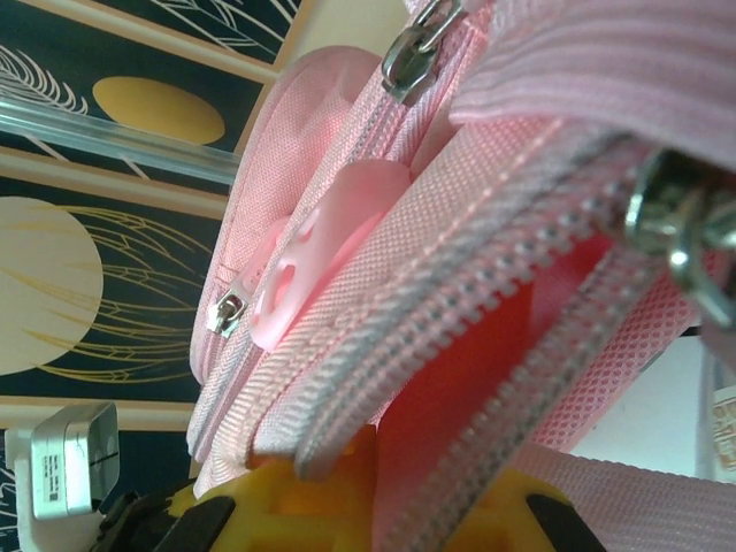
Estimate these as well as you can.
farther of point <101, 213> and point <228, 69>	point <101, 213>
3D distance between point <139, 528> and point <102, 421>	0.058 metres
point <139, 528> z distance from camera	0.229 metres
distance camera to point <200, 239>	0.758 metres
